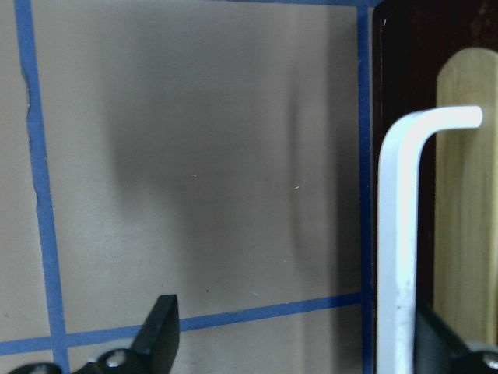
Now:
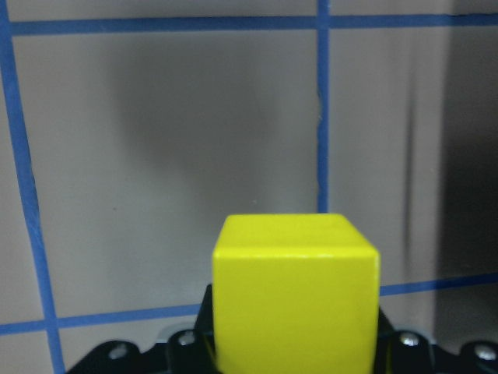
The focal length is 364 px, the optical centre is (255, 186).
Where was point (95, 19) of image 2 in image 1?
out of view
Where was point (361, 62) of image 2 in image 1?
[75, 37]
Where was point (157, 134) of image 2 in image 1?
out of view
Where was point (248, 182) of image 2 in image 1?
out of view
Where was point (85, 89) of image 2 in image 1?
out of view
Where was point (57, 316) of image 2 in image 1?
out of view
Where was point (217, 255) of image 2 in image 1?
moved
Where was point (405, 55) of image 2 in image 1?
[136, 31]
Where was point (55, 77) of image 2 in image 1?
out of view
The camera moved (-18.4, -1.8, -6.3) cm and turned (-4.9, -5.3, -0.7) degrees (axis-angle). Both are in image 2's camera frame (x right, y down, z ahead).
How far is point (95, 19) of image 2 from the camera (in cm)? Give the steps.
In image 1: out of view, so can't triangulate
Depth ≈ 27.0 cm
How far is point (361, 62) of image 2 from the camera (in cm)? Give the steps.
In image 1: (75, 37)
Lens distortion: small
Without the rotation = (75, 37) rotated by (4.9, 5.3, 0.7) degrees = (111, 4)
Shift in x = 111 - 361 = -250 px
Pixels from centre = 111 - 255 = -144 px
Depth = (focal length × move right - pixels from centre × move ahead) / shift = (364 × (-18.4) - (-144) × (-6.3)) / (-250) = (-6697.6 - 907.2) / (-250) = -7604.8 / (-250) = 30.4 cm
